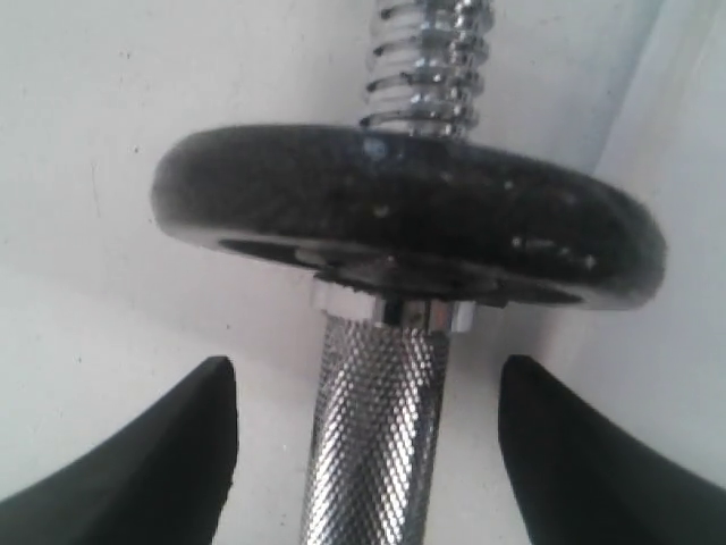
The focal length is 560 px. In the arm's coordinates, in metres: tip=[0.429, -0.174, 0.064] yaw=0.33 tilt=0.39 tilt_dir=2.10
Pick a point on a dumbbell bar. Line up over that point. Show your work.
Dumbbell bar: at (374, 455)
Where the gripper would land: (368, 396)
Offset right in the image ≈ 0.002 m
Offset up in the image ≈ -0.006 m
Image right, in the arm's axes = (cos(yaw), sin(yaw)) = (cos(0.33), sin(0.33)) = (0.946, 0.324)
Image up, in the arm's axes = (-sin(yaw), cos(yaw)) = (-0.324, 0.946)
Move = offset right · image right + offset up · image up = 0.002 · (0.946, 0.324) + (-0.006) · (-0.324, 0.946) = (0.004, -0.005) m
Goal = tip + move = (0.429, -0.174) + (0.004, -0.005) = (0.433, -0.179) m
Length of the move = √(0.004² + (-0.005)²) = 0.006 m
Lined up before the move (within 0.02 m)? 0.006 < 0.02, so yes
